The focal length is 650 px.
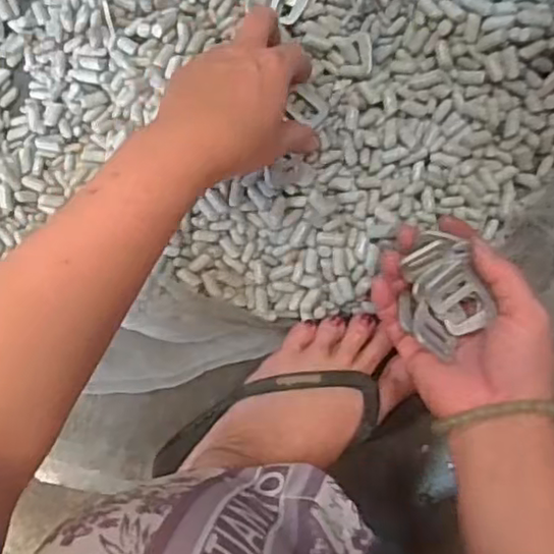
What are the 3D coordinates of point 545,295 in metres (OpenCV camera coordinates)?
(0.173, 0.011, 0.453)

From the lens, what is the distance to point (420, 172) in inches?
18.69

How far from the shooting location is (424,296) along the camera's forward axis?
408mm

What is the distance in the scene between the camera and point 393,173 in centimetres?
47.5

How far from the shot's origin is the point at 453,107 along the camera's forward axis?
470mm

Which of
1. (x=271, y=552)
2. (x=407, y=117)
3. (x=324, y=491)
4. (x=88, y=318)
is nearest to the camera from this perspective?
(x=271, y=552)

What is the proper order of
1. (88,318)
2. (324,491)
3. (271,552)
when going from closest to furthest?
(271,552) → (324,491) → (88,318)

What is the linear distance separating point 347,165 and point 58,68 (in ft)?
0.748

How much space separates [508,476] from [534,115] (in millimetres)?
252

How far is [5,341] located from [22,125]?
266 mm

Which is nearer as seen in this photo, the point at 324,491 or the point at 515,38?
the point at 324,491

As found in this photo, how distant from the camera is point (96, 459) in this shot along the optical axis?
21.03 inches

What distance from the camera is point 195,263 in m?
0.483

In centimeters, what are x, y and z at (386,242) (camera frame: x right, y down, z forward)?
(7.4, -2.5, 46.8)

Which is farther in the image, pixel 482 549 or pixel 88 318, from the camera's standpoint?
pixel 482 549

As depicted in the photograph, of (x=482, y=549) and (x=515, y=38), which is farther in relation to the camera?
(x=515, y=38)

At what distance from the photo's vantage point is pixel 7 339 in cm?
29.0

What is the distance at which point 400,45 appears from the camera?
476mm

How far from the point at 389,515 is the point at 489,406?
8.18 inches

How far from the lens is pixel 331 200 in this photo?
467mm

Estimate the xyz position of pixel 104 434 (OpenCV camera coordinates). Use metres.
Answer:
(-0.144, 0.129, 0.532)

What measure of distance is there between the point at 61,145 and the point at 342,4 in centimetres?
23.4

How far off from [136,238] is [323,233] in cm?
18.5
